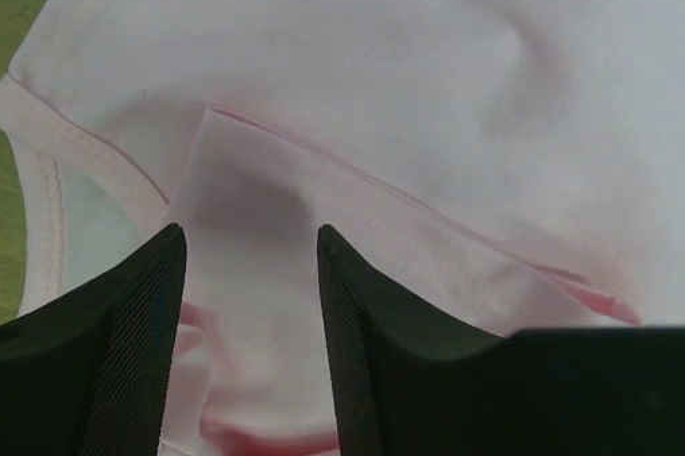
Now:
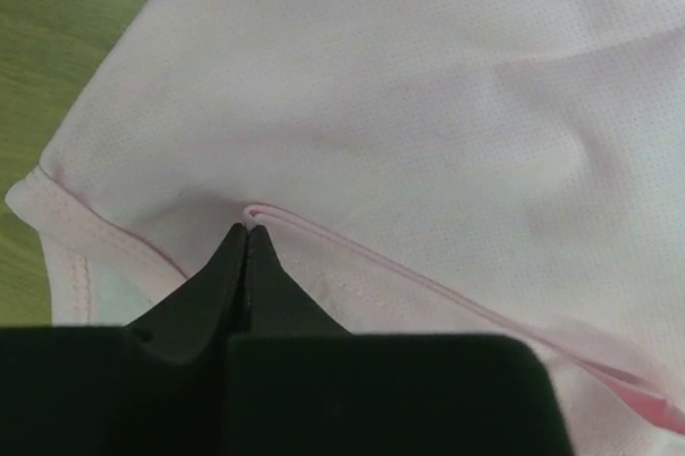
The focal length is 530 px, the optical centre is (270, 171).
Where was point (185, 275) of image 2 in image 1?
[142, 184]
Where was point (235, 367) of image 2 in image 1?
on the gripper
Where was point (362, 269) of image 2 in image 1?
[310, 172]
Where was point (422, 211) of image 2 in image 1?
[364, 110]
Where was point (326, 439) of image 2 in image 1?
on the gripper
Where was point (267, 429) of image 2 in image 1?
on the gripper
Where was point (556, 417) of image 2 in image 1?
on the gripper
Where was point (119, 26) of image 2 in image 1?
out of view
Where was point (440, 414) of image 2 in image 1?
on the gripper
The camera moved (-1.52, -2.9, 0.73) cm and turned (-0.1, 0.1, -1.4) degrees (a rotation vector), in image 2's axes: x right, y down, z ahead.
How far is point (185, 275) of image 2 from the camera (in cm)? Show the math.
Match in image 1: (142, 184)
Lens distortion: small
Without the rotation = (142, 184) rotated by (0.1, -0.1, 1.4) degrees = (141, 180)
Parallax in y = 180 - 275 = -95 px
Pixels from centre = 180 - 171 = 9 px
Depth = (focal length · move down - pixels from centre · move ahead) / parallax = (530 · (-2.9) - 9 · 0.73) / (-95) = (-1537 - 6.57) / (-95) = -1543.57 / (-95) = 16.2 cm
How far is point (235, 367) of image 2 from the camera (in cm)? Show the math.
Match in image 1: it moves with the camera, so can't triangulate
Estimated depth ≈ 3.2 cm
